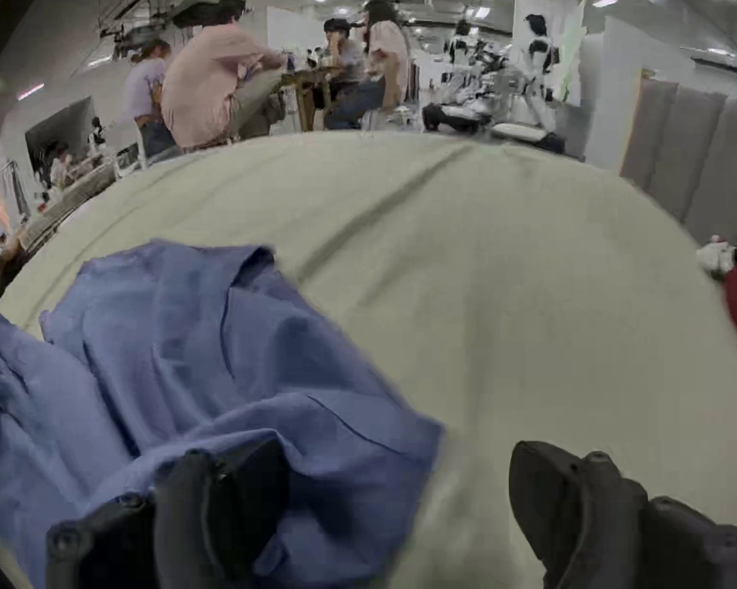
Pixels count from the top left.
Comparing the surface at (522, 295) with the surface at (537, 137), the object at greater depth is the surface at (537, 137).
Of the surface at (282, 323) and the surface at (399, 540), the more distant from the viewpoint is the surface at (282, 323).
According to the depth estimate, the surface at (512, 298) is 17.5 centimetres from the camera.
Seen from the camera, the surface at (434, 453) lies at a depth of 10.6 centimetres.
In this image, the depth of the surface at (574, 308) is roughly 16.4 centimetres.
